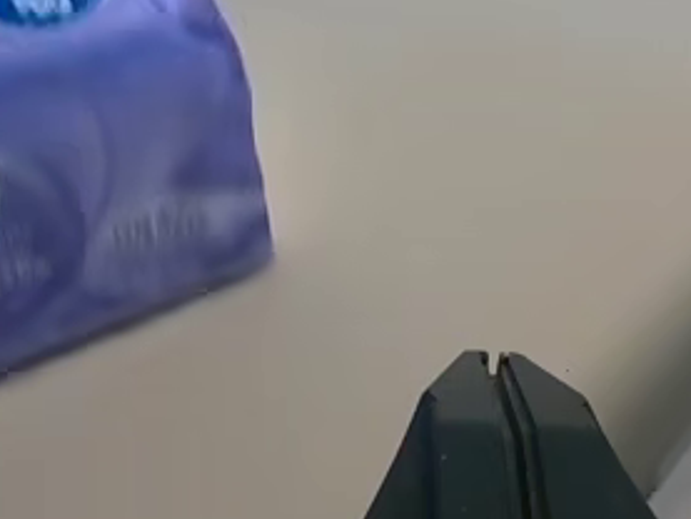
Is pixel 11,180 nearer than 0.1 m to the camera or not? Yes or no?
No
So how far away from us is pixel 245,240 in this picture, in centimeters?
About 20 cm
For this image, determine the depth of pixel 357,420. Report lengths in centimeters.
About 18 cm
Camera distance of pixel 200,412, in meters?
About 0.18 m
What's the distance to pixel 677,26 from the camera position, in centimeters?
About 27 cm
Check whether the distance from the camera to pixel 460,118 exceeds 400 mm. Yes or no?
No
